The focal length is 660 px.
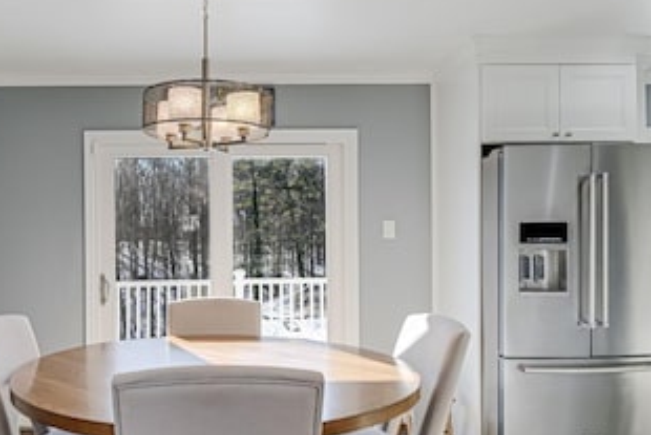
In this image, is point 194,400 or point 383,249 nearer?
point 194,400

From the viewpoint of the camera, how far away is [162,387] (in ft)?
4.78

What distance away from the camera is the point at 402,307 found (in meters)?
4.51

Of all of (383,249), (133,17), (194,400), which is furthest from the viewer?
(383,249)

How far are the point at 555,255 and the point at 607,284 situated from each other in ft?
0.96

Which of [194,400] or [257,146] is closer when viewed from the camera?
[194,400]

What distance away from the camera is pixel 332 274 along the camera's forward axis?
4469 mm

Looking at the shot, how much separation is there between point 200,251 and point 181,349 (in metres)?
1.74

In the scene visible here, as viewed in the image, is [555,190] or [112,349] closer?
[112,349]

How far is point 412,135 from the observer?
15.0ft

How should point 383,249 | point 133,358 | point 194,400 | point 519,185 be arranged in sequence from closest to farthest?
point 194,400 → point 133,358 → point 519,185 → point 383,249

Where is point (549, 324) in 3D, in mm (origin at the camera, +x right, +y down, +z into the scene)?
(1160, 581, 3800)

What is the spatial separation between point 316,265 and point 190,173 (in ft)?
3.44

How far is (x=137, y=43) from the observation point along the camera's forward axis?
3591mm

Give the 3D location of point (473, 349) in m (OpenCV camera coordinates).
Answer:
(0.81, 0.76, 3.93)

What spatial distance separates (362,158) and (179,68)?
4.36ft

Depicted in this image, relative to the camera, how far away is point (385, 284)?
14.8ft

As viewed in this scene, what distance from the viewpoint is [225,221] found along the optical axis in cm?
437

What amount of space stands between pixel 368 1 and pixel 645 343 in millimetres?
2345

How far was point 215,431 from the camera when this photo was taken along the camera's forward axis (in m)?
1.51

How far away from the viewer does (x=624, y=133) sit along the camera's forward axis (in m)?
4.19

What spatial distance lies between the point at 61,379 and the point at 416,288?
9.43 ft

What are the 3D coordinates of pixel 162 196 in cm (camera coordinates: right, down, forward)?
(-110, -14, 434)
